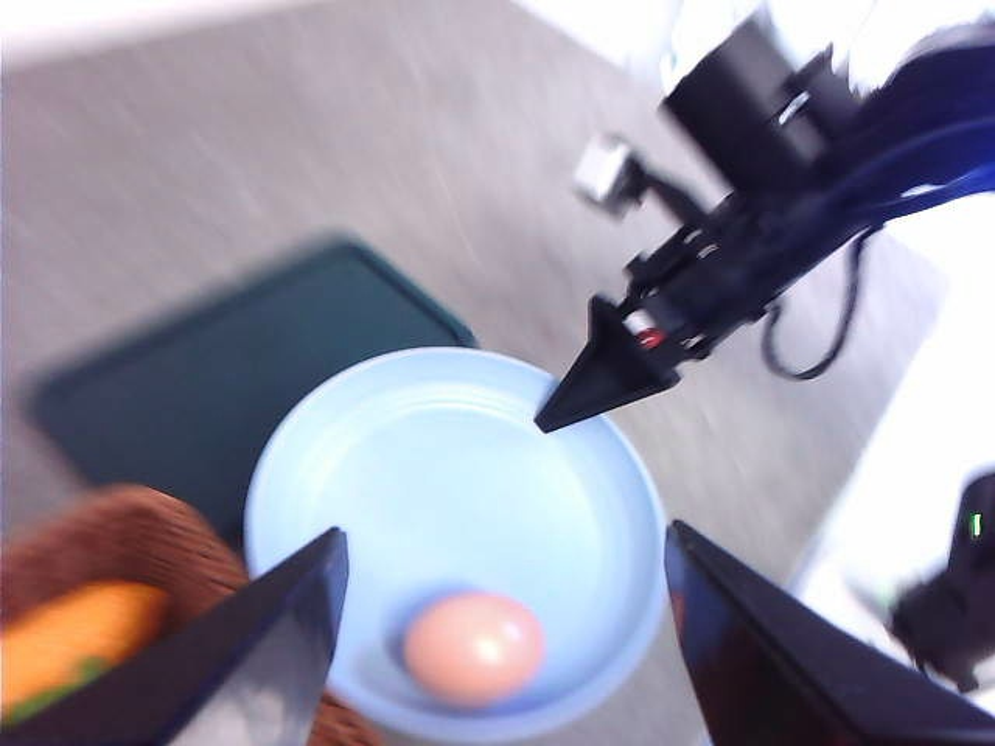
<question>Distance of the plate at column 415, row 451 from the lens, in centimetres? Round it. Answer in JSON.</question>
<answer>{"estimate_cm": 38}</answer>
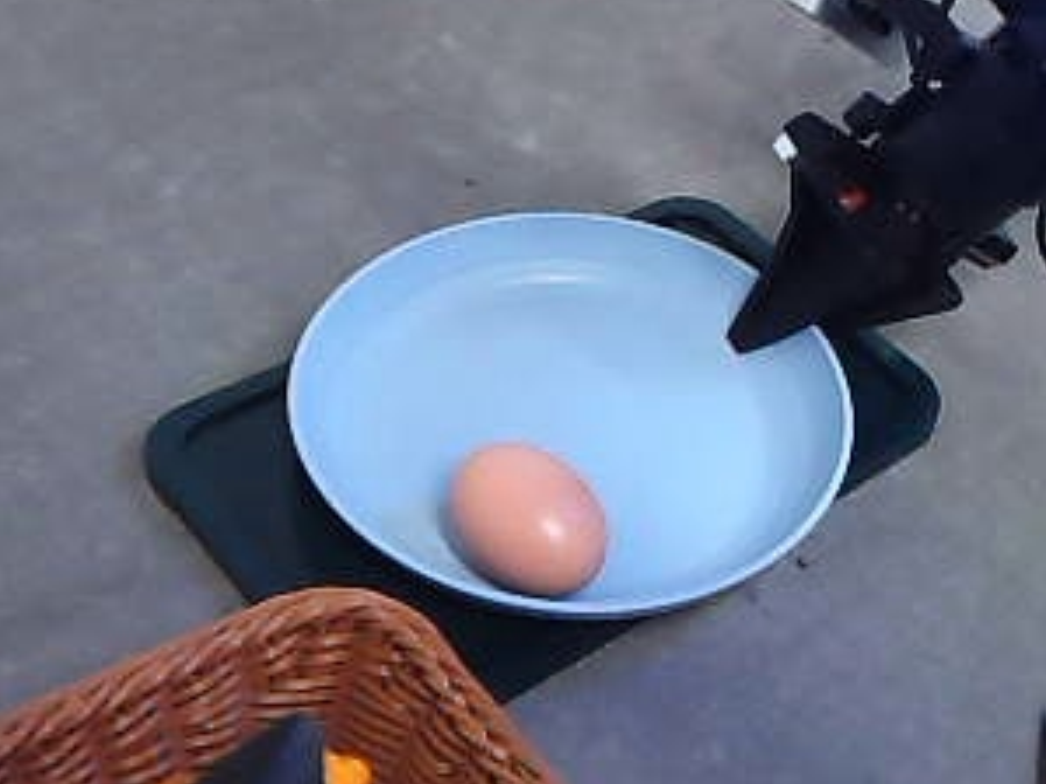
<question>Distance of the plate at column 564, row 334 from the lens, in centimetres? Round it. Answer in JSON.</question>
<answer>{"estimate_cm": 63}</answer>
